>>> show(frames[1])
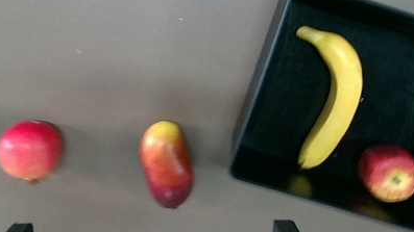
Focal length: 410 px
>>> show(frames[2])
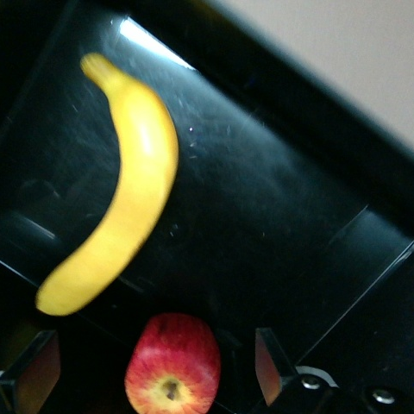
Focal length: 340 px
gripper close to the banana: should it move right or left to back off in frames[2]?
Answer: Right.
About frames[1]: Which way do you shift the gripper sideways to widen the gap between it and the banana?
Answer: Left.
